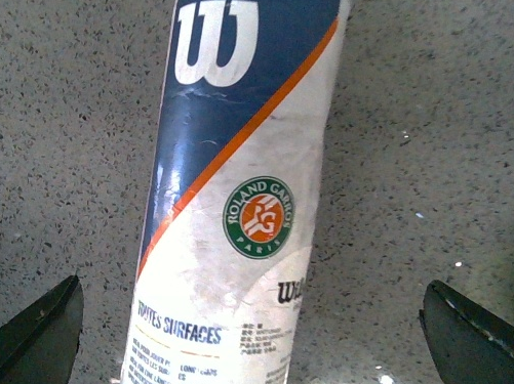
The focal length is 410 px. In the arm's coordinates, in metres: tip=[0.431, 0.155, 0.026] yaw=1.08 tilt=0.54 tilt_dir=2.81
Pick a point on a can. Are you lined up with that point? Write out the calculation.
Can: pixel (260, 16)
Spot straight below the gripper: (245, 263)
Error right in the image ≈ 0.003 m
Error up in the image ≈ 0.083 m
Image right, in the arm's axes = (cos(yaw), sin(yaw)) = (cos(1.08), sin(1.08)) = (0.471, 0.882)
Image up, in the arm's axes = (-sin(yaw), cos(yaw)) = (-0.882, 0.471)
Move = error right * image right + error up * image up = 0.003 * (0.471, 0.882) + 0.083 * (-0.882, 0.471) = (-0.072, 0.042) m
Goal = tip + move = (0.431, 0.155) + (-0.072, 0.042) = (0.359, 0.197) m
Length of the move = sqrt((-0.072)^2 + 0.042^2) = 0.083 m
Lined up (within 0.02 m)? 0.083 >= 0.02, so no
